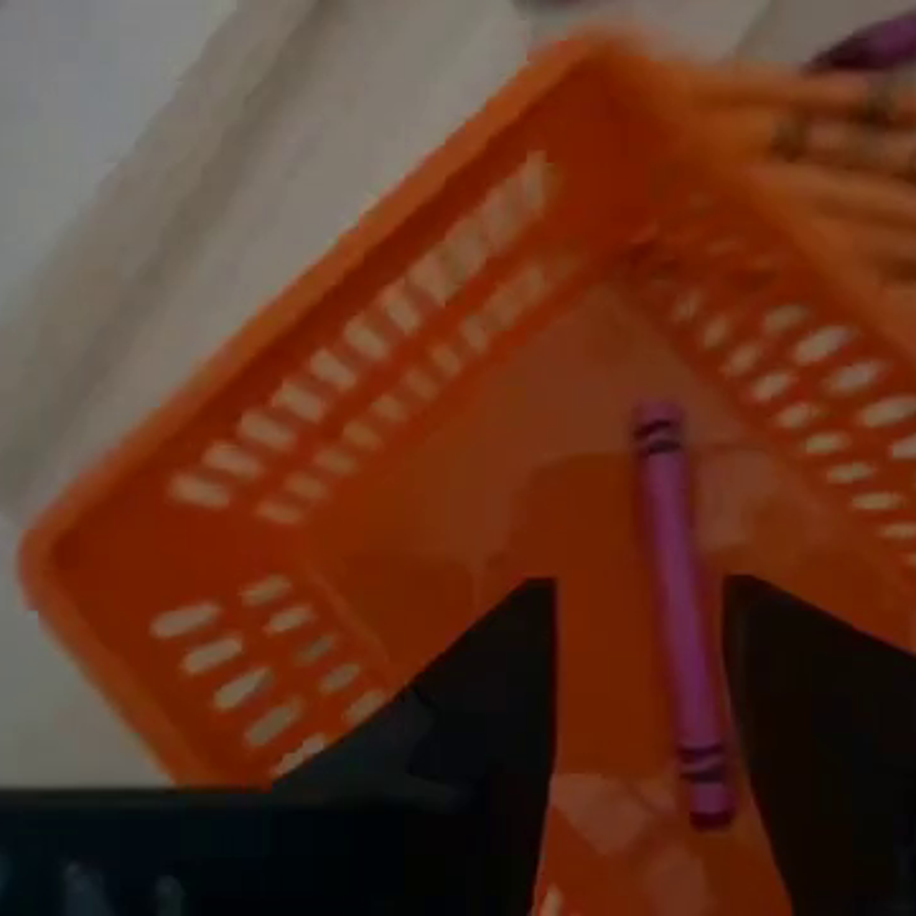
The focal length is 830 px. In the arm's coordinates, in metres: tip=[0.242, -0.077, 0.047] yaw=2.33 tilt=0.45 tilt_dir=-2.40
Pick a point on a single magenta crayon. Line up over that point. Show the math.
Single magenta crayon: at (683, 611)
Where the gripper would land: (622, 589)
Offset right in the picture ≈ 0.011 m
Offset up in the picture ≈ -0.004 m
Picture right, in the arm's axes = (cos(yaw), sin(yaw)) = (cos(2.33), sin(2.33)) = (-0.688, 0.725)
Picture up, in the arm's axes = (-sin(yaw), cos(yaw)) = (-0.725, -0.688)
Move = offset right * picture right + offset up * picture up = 0.011 * (-0.688, 0.725) + (-0.004) * (-0.725, -0.688) = (-0.005, 0.011) m
New position = tip + move = (0.242, -0.077) + (-0.005, 0.011) = (0.237, -0.066) m
Distance to move = sqrt((-0.005)^2 + 0.011^2) = 0.012 m
Lined up already (within 0.02 m)? 0.012 < 0.02, so yes
